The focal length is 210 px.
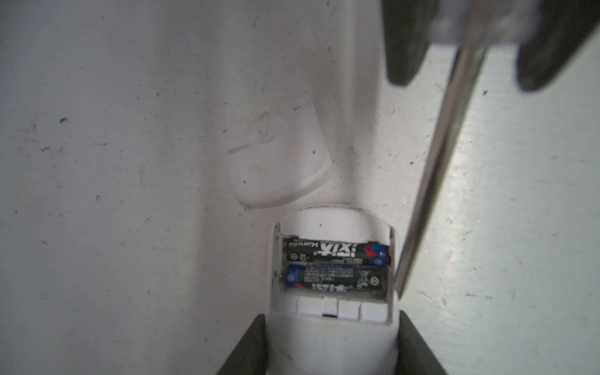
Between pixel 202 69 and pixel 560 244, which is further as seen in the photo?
pixel 202 69

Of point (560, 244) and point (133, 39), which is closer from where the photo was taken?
point (560, 244)

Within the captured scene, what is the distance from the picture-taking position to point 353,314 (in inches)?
2.92

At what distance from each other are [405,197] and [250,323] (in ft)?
0.320

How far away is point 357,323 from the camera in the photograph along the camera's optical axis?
7.3 centimetres

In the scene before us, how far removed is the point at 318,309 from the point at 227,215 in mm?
66

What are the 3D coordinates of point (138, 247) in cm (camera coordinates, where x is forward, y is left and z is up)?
(11.9, 10.3, -2.4)

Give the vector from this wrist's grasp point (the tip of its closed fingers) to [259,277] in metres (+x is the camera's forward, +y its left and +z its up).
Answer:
(0.013, 0.030, 0.015)

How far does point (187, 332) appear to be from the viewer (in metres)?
0.113

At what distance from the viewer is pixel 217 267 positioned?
0.111 metres

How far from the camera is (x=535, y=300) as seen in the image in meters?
0.089

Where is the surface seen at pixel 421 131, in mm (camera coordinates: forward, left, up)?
(97, -47, 31)

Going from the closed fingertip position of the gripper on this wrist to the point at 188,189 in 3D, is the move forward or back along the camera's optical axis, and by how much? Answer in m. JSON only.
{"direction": "forward", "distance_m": 0.020}

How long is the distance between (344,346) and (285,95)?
10.5 cm

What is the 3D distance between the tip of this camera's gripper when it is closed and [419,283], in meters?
0.049

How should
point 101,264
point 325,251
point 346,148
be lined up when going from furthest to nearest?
1. point 101,264
2. point 346,148
3. point 325,251

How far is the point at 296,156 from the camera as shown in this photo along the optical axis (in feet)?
0.328

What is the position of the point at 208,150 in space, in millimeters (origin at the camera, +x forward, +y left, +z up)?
(113, 60, 26)

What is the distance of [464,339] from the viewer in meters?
0.093

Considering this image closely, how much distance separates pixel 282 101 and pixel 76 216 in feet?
0.461

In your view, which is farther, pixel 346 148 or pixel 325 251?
pixel 346 148

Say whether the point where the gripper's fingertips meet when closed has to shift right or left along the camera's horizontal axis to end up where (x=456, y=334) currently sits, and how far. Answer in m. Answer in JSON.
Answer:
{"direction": "right", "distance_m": 0.061}

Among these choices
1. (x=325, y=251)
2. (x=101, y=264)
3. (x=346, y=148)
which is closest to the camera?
(x=325, y=251)

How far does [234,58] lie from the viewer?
111 mm

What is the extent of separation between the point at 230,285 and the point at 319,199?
64 mm

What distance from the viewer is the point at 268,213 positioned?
10.7cm

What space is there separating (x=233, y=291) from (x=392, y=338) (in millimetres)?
79
